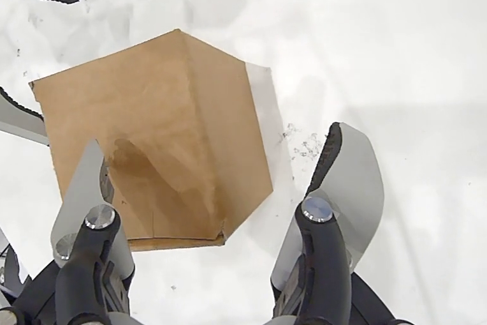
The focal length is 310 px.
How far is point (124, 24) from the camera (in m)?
0.221
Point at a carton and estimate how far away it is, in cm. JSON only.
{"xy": [168, 128], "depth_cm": 12.0}
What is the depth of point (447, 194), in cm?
14.5
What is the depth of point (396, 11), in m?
0.148
